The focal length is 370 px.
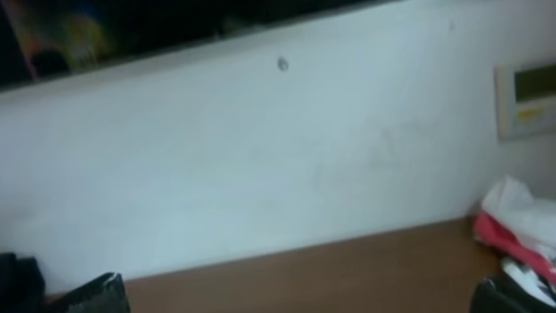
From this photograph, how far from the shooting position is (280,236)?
2.280ft

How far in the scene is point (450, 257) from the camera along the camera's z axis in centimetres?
55.0

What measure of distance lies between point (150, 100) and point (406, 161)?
453 mm

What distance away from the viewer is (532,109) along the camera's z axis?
58.4cm

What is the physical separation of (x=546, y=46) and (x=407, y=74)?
0.22 m

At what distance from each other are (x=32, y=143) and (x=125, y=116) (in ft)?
0.59

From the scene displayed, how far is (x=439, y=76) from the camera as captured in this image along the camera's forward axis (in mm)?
587

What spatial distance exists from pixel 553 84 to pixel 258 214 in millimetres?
544

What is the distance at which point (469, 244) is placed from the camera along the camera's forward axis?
57.0 cm

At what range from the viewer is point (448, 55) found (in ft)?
1.89

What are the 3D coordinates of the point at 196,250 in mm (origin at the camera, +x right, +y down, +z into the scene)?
(-155, 180, 713)

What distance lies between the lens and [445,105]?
1.965 ft

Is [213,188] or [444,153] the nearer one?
[444,153]

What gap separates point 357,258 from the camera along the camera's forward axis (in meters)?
0.61

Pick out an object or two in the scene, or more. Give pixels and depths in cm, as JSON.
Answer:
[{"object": "small panel", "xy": [536, 96], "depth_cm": 57.8}, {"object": "white wall", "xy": [303, 148], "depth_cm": 64.4}]

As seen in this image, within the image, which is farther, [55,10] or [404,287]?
[55,10]

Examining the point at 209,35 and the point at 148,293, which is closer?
the point at 209,35

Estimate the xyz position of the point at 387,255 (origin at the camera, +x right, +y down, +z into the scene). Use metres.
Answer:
(0.181, 0.163, 0.598)
